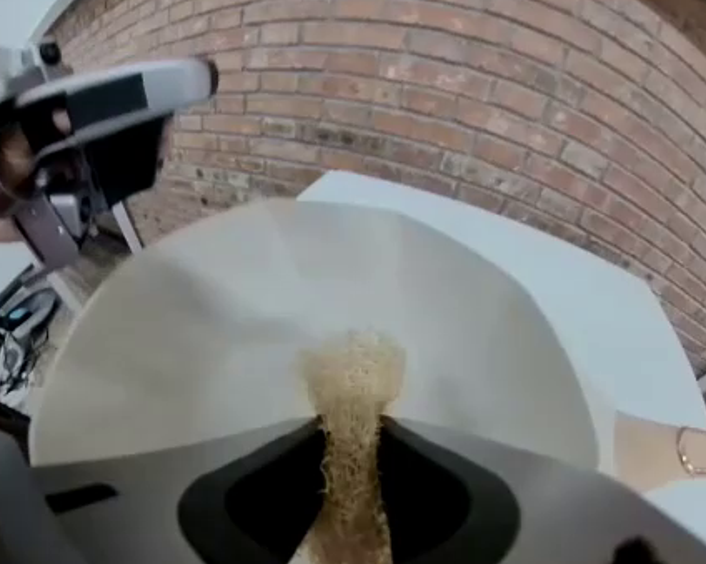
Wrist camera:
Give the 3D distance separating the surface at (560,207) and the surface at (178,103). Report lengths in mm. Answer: 714 mm
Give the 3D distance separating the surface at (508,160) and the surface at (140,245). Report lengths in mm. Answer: 1913 mm
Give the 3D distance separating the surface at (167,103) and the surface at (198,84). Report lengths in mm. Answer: 19 mm
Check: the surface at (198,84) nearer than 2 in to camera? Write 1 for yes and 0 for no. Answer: 0
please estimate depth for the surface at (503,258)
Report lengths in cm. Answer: 38.8 cm
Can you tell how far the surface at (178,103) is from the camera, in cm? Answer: 9.6 cm
